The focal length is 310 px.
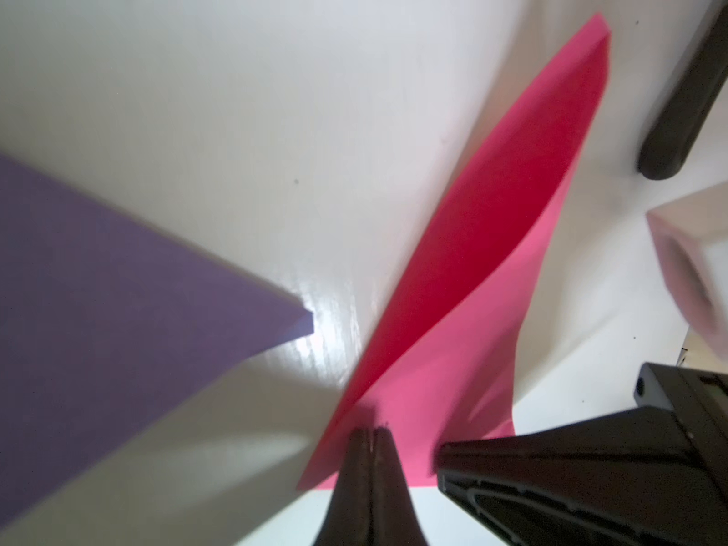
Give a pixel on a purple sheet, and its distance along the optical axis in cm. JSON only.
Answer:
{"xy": [76, 283], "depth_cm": 5.0}

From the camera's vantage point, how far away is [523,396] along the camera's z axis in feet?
0.52

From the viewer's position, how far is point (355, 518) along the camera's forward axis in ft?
0.21

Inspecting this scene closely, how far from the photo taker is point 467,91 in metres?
0.08

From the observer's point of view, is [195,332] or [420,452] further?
[420,452]

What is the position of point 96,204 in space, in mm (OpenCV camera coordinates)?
(-41, -10, 48)

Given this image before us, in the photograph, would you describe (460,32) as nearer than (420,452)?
Yes

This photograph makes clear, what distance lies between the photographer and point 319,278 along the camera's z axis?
0.07 metres

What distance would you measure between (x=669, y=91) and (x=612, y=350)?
16.5cm

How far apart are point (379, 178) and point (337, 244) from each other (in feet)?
0.06

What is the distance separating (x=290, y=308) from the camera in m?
0.07

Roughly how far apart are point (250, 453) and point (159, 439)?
21 millimetres

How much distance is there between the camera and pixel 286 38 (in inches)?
2.10

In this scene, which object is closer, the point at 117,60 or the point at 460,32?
the point at 117,60

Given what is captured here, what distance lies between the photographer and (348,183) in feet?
0.22

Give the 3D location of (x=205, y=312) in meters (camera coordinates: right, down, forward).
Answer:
(-0.032, 0.007, 0.061)

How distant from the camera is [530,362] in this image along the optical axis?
0.15m

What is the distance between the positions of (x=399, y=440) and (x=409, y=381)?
0.02 metres
